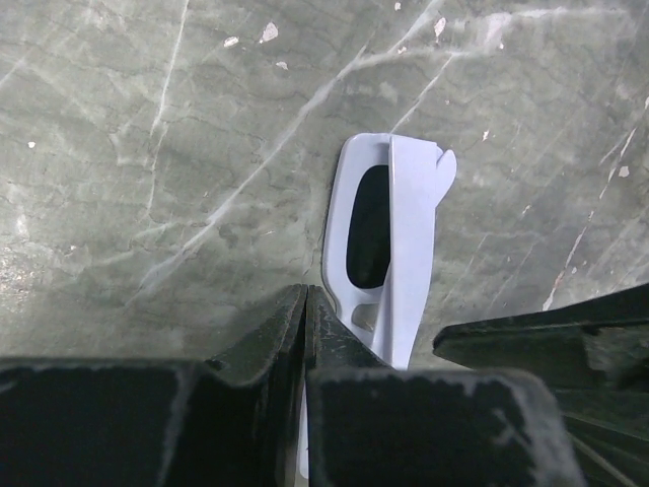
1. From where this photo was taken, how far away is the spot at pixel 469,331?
144 millimeters
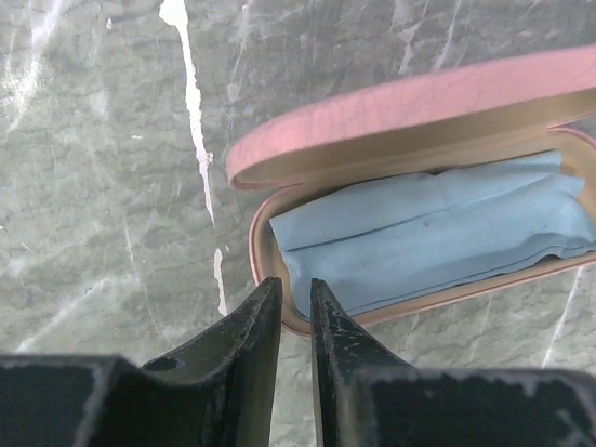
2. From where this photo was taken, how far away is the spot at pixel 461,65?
187 millimeters
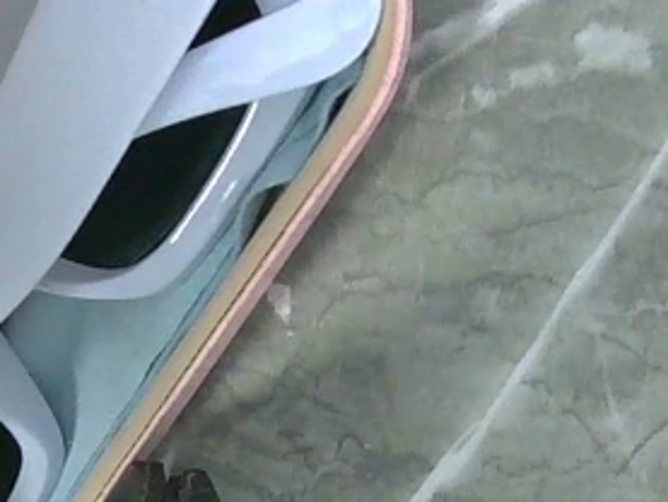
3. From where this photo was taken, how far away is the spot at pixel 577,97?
124 millimeters
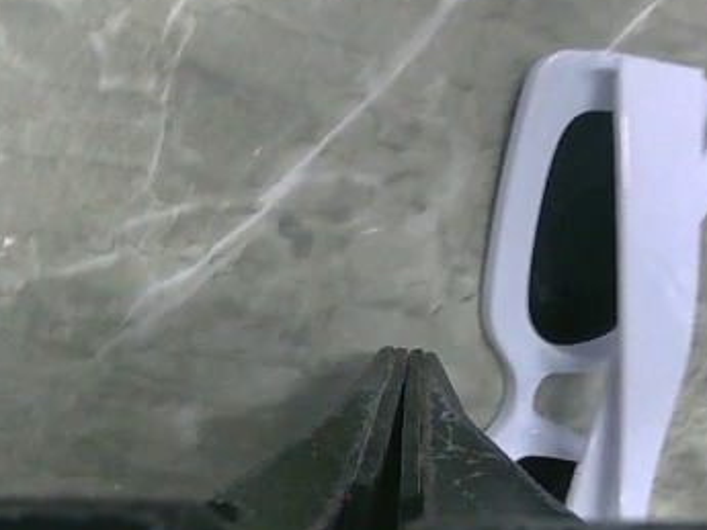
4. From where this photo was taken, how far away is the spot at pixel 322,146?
147 millimeters
